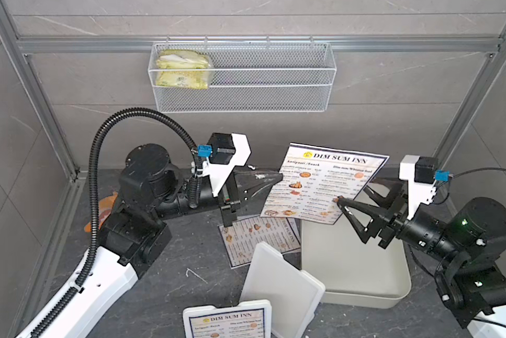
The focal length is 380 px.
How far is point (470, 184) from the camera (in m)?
1.126
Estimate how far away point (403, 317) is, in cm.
92.0
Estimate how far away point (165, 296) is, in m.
0.954
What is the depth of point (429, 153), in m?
1.240
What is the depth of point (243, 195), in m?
0.547
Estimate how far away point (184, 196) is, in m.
0.538
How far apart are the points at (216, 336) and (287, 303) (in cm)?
17.7
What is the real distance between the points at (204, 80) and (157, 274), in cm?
50.3
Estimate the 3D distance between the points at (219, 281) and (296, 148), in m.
0.552
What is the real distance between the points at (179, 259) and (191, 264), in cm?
3.7
